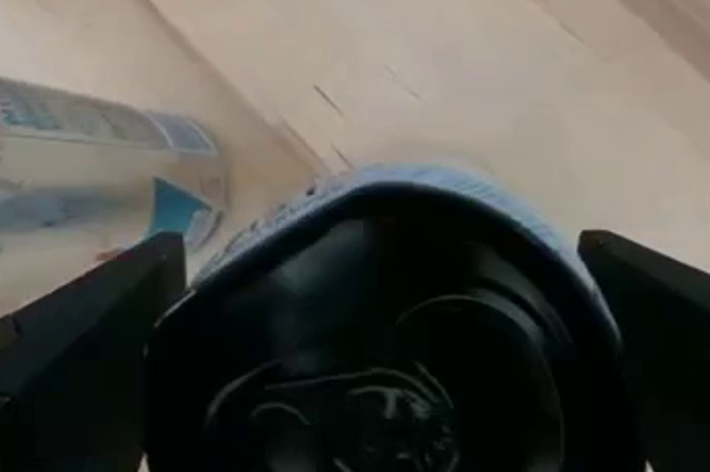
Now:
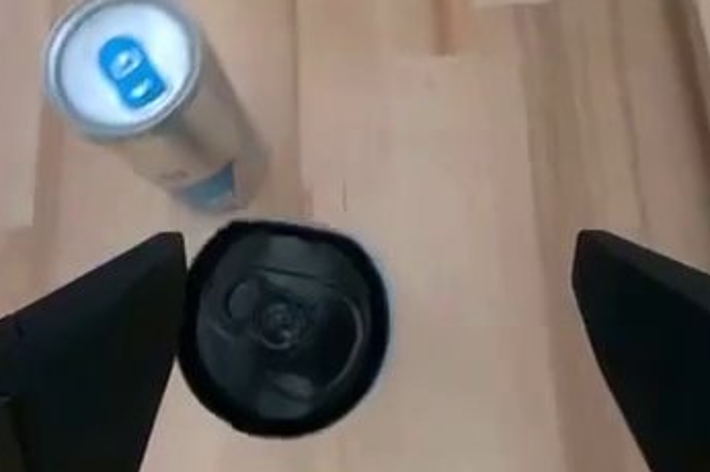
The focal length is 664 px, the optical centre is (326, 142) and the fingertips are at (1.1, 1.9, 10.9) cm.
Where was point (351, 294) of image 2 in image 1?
[464, 282]
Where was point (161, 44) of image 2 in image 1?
out of view
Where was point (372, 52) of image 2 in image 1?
out of view
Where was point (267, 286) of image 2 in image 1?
[316, 400]
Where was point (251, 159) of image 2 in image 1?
[189, 152]
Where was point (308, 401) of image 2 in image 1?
out of view
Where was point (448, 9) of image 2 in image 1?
out of view
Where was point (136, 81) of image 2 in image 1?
out of view
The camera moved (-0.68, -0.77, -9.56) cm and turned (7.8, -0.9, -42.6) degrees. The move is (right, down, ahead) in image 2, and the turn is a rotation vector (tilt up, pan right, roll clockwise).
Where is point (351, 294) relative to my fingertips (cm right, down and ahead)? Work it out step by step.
Match in image 1: (464, 282)
Lens distortion: small
With the camera's turn undone = (464, 282) rotated by (-7.8, 0.9, 42.6) degrees = (310, 436)
Shift in y = 436 − 294 = 142 px
Pixels from centre = 436 − 142 = 294 px
Depth = (focal length × move down − pixels from centre × move ahead) / shift = (664 × (-0.77) − 294 × (-9.56)) / 142 = (-511.28 − (-2810.64)) / 142 = 2299.36 / 142 = 16.2 cm
Right of the camera = (x − centre x) × depth / focal length = (351 − 326) × 16.2 / 664 = 0.6 cm
Down from the camera = (y − centre y) × depth / focal length = (294 − 142) × 16.2 / 664 = 3.7 cm
From the fingertips = (right, down, depth) − fingertips = (0.6, 3.7, 16.2) − (1.1, 1.9, 10.9) = (-0.5, 1.8, 5.3) cm
Between the fingers? no
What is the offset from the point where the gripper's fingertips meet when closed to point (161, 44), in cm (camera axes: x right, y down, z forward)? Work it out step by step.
Match in image 1: out of view, so can't triangulate
Depth ≈ 21.3 cm
Right of the camera = (x − centre x) × depth / focal length = (161 − 326) × 21.3 / 664 = -5.3 cm
Down from the camera = (y − centre y) × depth / focal length = (44 − 142) × 21.3 / 664 = -3.1 cm
From the fingertips = (right, down, depth) − fingertips = (-5.3, -3.1, 21.3) − (1.1, 1.9, 10.9) = (-6.4, -5.0, 10.4) cm
Between the fingers? no
